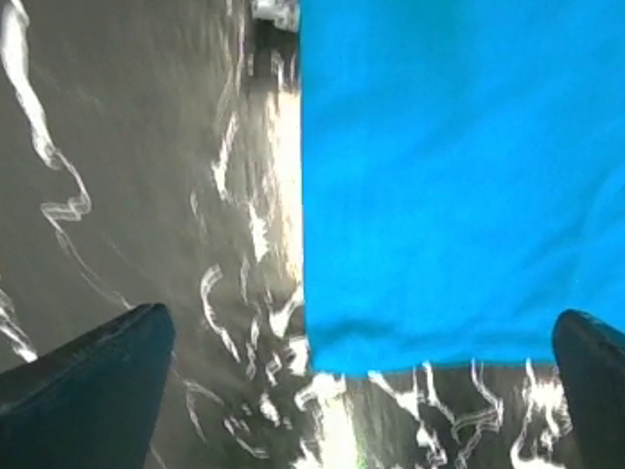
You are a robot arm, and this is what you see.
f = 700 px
Question: Let me know the depth of point x=189, y=243. No need to be exact. Tell me briefly.
Answer: 249 mm from the camera.

Question: How far away does point x=266, y=256 sit from the point where this was shot? No need to be exact. Answer in a sentence.
Answer: I'd say 249 mm.

Question: How far does point x=198, y=417 lie from the point of view of this shot? No need to be exact. Answer in a sentence.
Answer: That's 291 mm.

